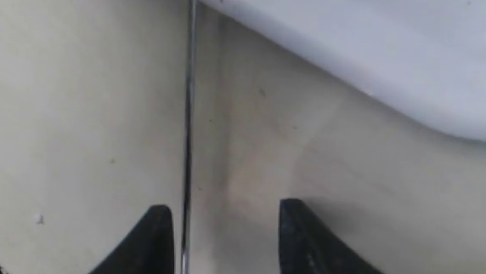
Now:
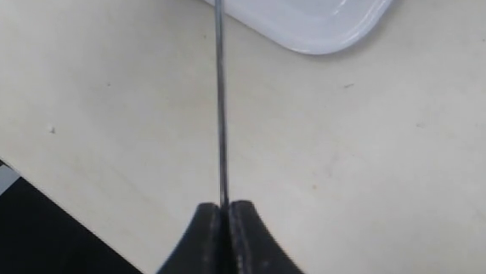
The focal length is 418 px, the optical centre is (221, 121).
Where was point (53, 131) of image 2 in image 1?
[41, 221]
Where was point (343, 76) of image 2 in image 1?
out of view
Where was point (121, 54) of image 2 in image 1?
[128, 115]
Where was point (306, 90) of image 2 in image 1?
[455, 197]
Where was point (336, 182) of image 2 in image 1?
out of view
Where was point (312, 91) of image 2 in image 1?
[468, 200]
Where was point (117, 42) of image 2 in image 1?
[122, 98]
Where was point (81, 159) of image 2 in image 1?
[80, 264]
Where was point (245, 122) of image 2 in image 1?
hidden
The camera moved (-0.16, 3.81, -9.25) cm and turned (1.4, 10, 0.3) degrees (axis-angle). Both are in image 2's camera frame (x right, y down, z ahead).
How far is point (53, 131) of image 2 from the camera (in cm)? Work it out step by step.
Match in image 1: (41, 221)
Lens distortion: small
With the camera's turn undone = (41, 221) rotated by (-1.4, -10, -0.3) degrees = (-55, 244)
Shift in y = 244 − 131 = 113 px
Pixels from centre = 244 − 121 = 123 px
Depth = (focal length × move down − pixels from centre × move ahead) ÷ shift = (418 × 3.81 − 123 × (-9.25)) ÷ 113 = (1592.58 − (-1137.75)) ÷ 113 = 2730.33 ÷ 113 = 24.2 cm
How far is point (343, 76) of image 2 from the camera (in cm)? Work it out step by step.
Match in image 1: out of view, so can't triangulate
Depth by eye ≈ 20.7 cm
